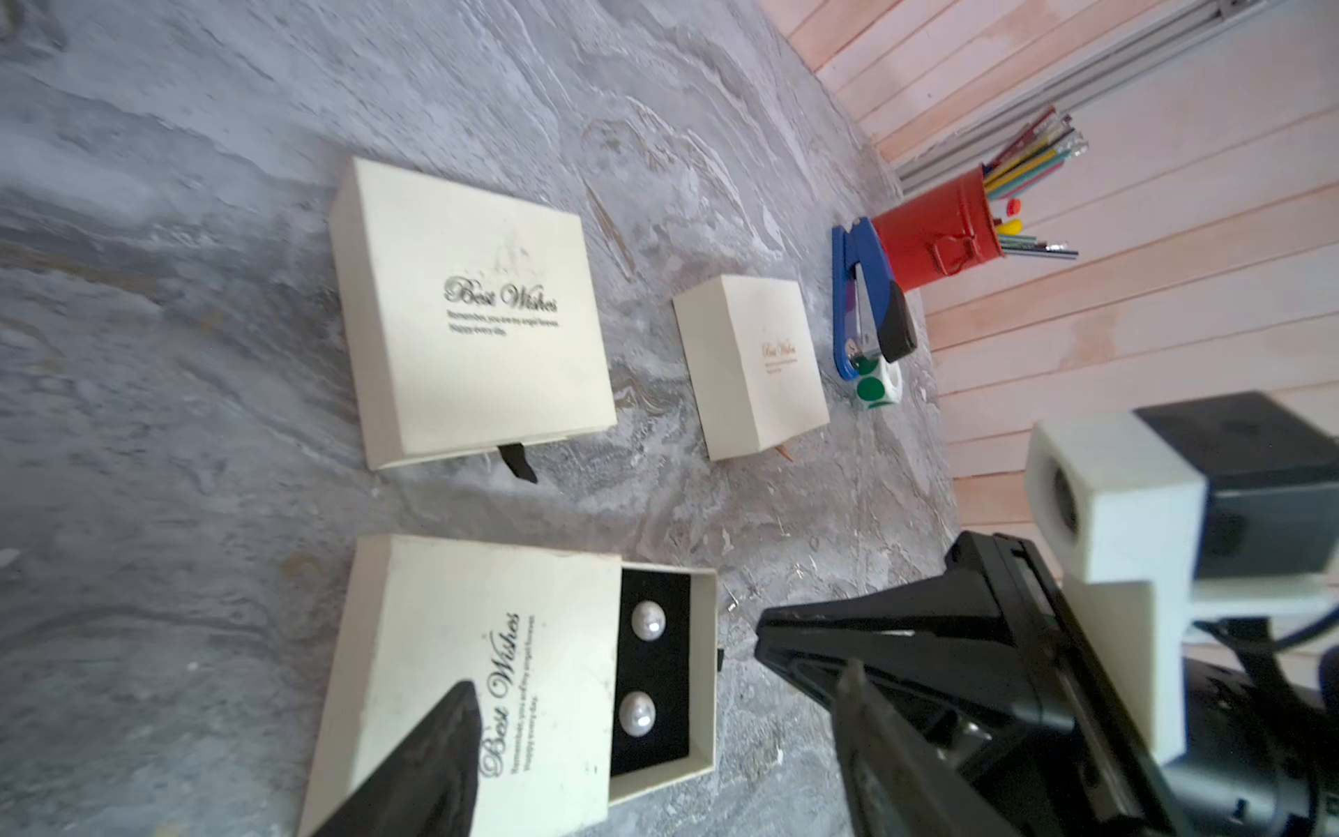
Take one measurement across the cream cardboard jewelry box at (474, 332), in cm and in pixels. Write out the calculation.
Real span ≈ 7.9 cm
Endpoints: (449, 182), (493, 447)
Apparent span = sqrt((493 - 449)^2 + (447 - 182)^2) = 269 px
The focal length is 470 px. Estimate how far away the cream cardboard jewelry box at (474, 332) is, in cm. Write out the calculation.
Depth = focal length * real span / apparent span = 470 * 7.9 / 269 = 13.8 cm
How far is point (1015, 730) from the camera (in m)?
0.135
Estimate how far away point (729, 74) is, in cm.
36.5
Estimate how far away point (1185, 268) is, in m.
0.545
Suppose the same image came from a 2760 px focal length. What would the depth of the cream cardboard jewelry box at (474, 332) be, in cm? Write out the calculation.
Depth = focal length * real span / apparent span = 2760 * 7.9 / 269 = 81.1 cm
